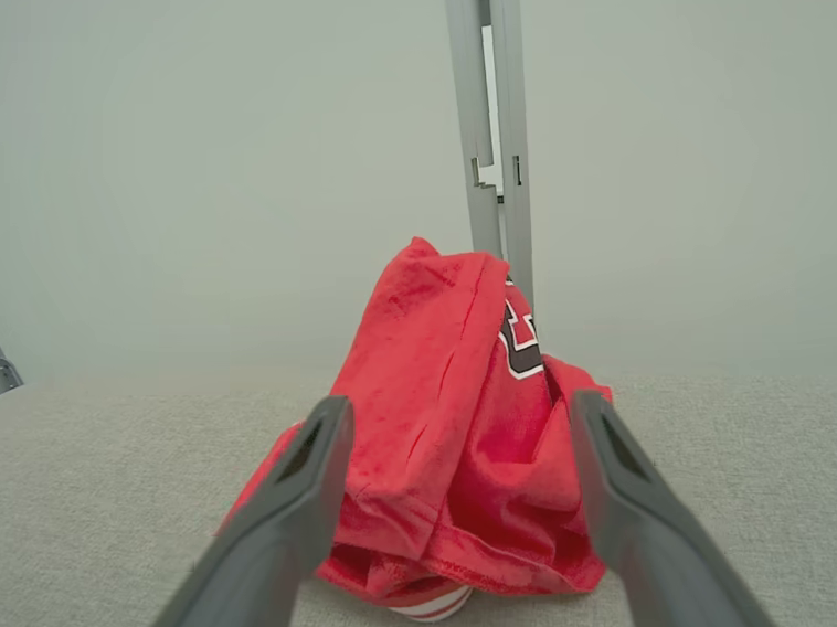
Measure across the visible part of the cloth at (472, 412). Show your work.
Physical span ≈ 16.9 cm
Edge pixels: (458, 609), (484, 253)
Apparent span = √((484 − 458)² + (609 − 253)²) = 357 px
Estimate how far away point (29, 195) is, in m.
0.87
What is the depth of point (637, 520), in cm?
8.0
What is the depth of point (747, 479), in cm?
29.8
